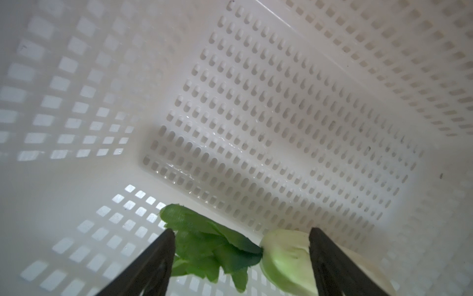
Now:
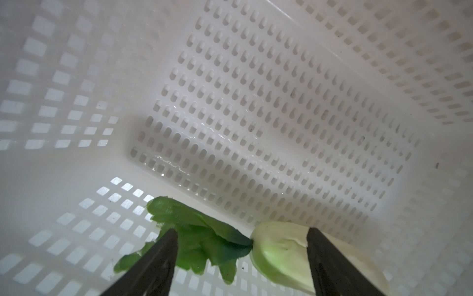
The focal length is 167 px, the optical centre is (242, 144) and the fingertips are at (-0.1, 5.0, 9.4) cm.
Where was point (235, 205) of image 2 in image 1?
[244, 213]
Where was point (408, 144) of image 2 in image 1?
[412, 154]
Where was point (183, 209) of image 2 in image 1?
[195, 217]
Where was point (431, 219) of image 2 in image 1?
[437, 229]
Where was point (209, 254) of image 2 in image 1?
[222, 263]
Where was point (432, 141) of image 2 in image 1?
[437, 152]
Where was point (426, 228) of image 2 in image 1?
[433, 237]
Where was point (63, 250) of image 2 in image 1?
[84, 257]
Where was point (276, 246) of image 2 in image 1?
[286, 255]
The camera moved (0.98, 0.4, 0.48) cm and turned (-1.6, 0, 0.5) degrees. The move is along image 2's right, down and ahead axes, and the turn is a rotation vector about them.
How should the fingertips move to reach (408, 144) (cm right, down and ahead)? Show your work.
Match in image 1: (412, 154)
Lens distortion: small
With the camera's turn undone = (412, 154) rotated by (1.6, 0, -0.5) degrees = (412, 148)
Disparity in x = 412 - 408 = 4 px, too small to triangulate
Estimated depth ≈ 17.4 cm
Right of the camera = (x - centre x) · depth / focal length = (408 - 242) · 17.4 / 167 = 17.3 cm
Down from the camera = (y - centre y) · depth / focal length = (144 - 144) · 17.4 / 167 = 0.0 cm
From the fingertips = (right, down, depth) - fingertips = (17.3, 0.0, 17.4) - (-0.1, 5.0, 9.4) = (17.4, -5.0, 8.0) cm
Between the fingers? no
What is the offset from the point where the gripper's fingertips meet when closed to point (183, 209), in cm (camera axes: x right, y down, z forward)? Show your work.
Match in image 1: (195, 217)
Lens distortion: small
With the camera's turn undone = (195, 217) rotated by (1.6, 0, -0.5) degrees = (196, 212)
Disparity in x = 196 - 183 = 13 px
Pixels from centre = 196 - 242 = -46 px
Depth = (focal length · move right - pixels from centre · move ahead) / disparity = (167 · 0.98 - (-46) · 0.48) / 13 = (163.66 - (-22.08)) / 13 = 185.74 / 13 = 14.3 cm
Right of the camera ≈ -5.0 cm
Down from the camera ≈ 5.3 cm
From the fingertips = (right, down, depth) - fingertips = (-5.0, 5.3, 14.3) - (-0.1, 5.0, 9.4) = (-4.9, 0.3, 4.9) cm
Between the fingers? no
